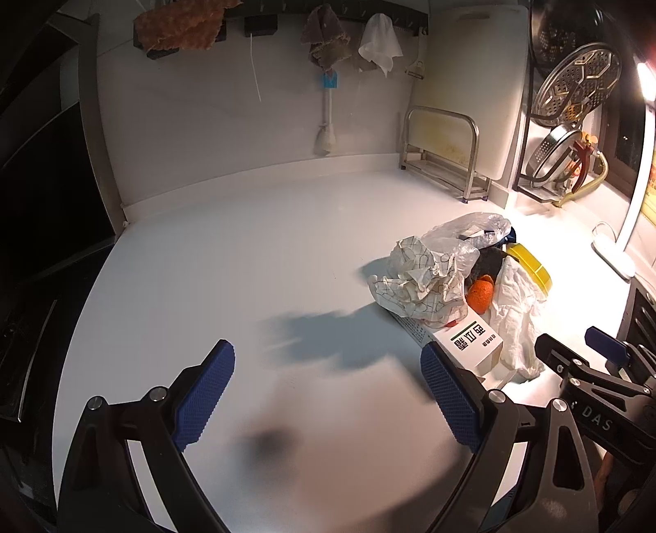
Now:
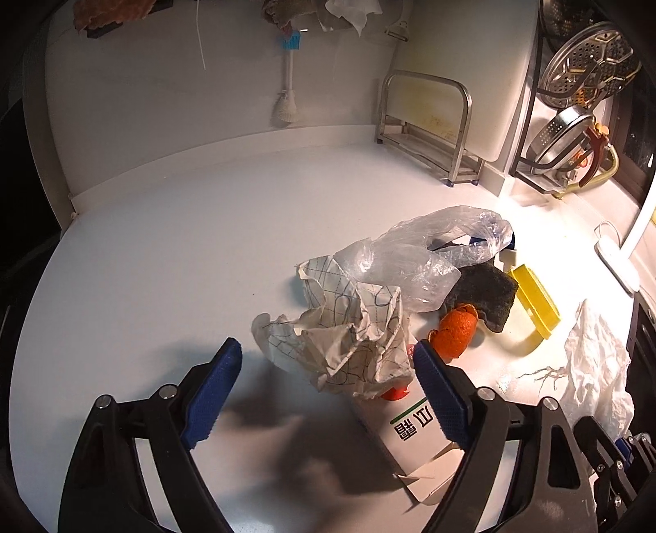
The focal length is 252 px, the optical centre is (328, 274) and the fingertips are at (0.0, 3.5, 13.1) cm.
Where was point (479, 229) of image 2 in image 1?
[489, 225]
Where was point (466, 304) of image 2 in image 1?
[485, 275]
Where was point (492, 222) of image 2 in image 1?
[497, 220]
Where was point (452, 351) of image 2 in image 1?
[480, 306]
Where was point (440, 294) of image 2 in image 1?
[468, 266]
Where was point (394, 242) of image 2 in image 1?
[434, 237]
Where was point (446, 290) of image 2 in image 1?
[471, 263]
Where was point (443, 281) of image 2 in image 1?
[469, 256]
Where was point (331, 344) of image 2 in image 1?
[420, 276]
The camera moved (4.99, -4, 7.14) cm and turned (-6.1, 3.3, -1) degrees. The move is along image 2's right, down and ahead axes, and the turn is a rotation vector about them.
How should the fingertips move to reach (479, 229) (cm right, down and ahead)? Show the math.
In image 1: (489, 225)
Lens distortion: too large to triangulate
Depth ≈ 14.5 cm
Right of the camera ≈ 10.2 cm
Down from the camera ≈ -3.0 cm
Offset = (right, down, depth) − fingertips = (10.2, -3.0, 14.5) − (0.0, 3.5, 13.1) = (10.2, -6.5, 1.4) cm
Would the fingertips close on that exact spot? no
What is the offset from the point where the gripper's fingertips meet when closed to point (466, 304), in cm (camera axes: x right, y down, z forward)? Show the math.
In image 1: (485, 275)
Lens distortion: significant, but it mostly cancels in the depth
With the camera's turn undone = (485, 275) rotated by (6.1, -3.3, 1) degrees = (466, 251)
Shift in y = 251 − 304 = -53 px
Pixels from centre = 251 − 274 = -23 px
Depth = (focal length × move down − pixels from centre × move ahead) ÷ shift = (252 × (-4) − (-23) × 7.14) ÷ (-53) = (-1008 − (-164.22)) ÷ (-53) = -843.78 ÷ (-53) = 15.9 cm
Right of the camera ≈ 9.8 cm
Down from the camera ≈ 2.2 cm
Offset = (right, down, depth) − fingertips = (9.8, 2.2, 15.9) − (0.0, 3.5, 13.1) = (9.8, -1.3, 2.8) cm
Would the fingertips close on that exact spot? no
